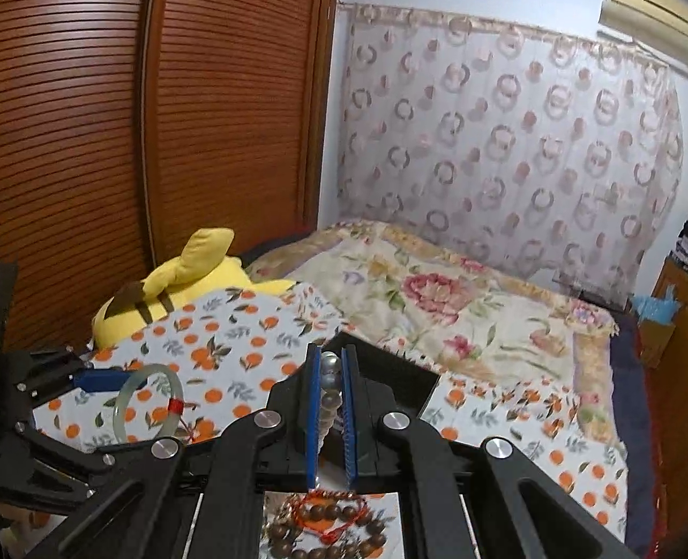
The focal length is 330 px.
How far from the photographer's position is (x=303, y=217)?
4.825ft

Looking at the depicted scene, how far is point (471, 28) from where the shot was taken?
1.47 m

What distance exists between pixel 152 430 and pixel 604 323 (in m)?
1.47

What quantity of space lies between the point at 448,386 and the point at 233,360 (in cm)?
27.6

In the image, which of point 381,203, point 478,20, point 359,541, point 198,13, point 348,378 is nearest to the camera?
point 348,378

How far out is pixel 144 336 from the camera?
1.324 feet

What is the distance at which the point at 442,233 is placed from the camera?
2114 mm

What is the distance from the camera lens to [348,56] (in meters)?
1.93

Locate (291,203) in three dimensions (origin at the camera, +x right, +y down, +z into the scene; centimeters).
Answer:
(-21.9, -32.1, 135.8)

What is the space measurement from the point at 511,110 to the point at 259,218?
1.57m

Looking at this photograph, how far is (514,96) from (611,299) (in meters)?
1.39

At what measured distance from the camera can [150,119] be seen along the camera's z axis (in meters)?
0.68

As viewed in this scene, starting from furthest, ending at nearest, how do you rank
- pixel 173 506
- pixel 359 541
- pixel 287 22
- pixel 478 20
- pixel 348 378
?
pixel 478 20
pixel 287 22
pixel 359 541
pixel 348 378
pixel 173 506

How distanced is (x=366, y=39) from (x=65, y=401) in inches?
94.59

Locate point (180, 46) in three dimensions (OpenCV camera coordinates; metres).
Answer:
(-0.435, -0.631, 0.648)

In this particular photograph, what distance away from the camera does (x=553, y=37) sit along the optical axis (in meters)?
1.24

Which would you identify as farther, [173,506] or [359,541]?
[359,541]

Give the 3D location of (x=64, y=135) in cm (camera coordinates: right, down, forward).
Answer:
(-65.7, -33.8, 51.1)

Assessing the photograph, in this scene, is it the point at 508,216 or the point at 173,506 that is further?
the point at 508,216

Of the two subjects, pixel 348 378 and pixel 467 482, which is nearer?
pixel 467 482

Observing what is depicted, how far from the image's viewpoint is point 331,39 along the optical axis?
5.965ft

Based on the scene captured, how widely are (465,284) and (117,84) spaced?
4.373ft

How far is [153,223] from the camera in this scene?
2.651 feet
